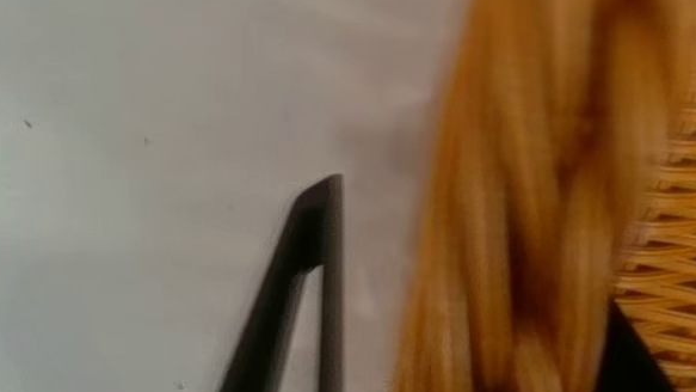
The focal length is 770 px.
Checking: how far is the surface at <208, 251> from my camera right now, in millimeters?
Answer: 148 mm
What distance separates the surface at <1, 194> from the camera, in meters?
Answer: 0.134 m
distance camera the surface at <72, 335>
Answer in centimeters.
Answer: 14.9 cm
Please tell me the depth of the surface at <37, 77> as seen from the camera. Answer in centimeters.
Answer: 12.8 cm
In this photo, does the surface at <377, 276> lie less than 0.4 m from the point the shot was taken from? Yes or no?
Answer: yes
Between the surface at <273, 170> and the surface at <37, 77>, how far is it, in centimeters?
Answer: 4.3 cm
